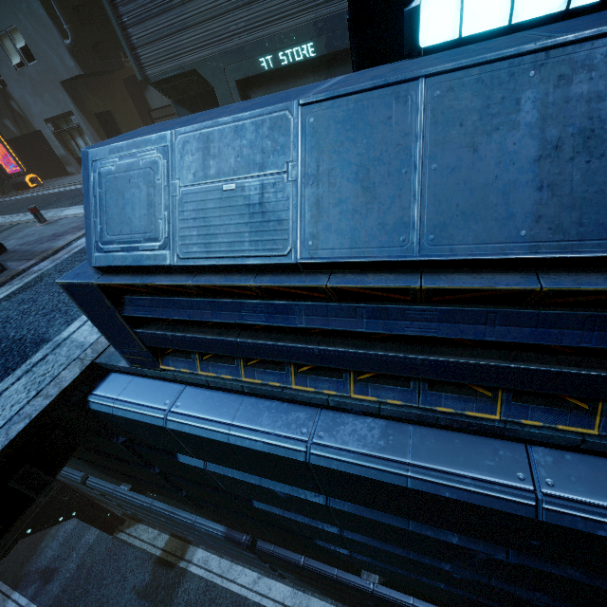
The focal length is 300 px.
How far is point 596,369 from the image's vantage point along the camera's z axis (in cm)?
158

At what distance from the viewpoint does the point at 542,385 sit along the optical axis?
5.65ft

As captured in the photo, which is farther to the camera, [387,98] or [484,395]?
[484,395]

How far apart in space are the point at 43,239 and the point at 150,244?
8800 millimetres

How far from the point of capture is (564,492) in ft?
6.01

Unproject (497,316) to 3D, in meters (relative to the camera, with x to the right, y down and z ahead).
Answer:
(1.01, 0.07, 1.58)

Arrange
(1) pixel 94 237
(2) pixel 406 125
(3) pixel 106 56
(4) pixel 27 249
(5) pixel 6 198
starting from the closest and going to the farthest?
(2) pixel 406 125 → (1) pixel 94 237 → (4) pixel 27 249 → (3) pixel 106 56 → (5) pixel 6 198

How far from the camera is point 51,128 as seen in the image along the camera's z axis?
16625 millimetres

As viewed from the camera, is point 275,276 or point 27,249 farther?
point 27,249

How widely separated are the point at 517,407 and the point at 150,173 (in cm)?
296

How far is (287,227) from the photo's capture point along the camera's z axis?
1.81 m

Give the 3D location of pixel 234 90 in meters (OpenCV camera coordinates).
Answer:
(-2.52, -7.79, 11.11)

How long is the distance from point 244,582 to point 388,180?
14.9 metres

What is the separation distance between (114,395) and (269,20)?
1168cm

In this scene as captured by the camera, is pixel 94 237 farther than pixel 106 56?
No

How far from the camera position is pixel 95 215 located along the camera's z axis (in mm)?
2445

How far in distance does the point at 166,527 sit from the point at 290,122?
1321cm

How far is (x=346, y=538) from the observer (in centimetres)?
356

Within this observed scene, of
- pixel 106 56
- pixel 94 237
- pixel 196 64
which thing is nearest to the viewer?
pixel 94 237

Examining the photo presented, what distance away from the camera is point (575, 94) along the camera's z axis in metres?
1.28

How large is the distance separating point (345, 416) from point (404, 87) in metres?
2.27

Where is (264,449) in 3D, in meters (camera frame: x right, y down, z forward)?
(-0.33, 1.22, 2.54)

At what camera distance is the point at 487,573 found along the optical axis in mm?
2779
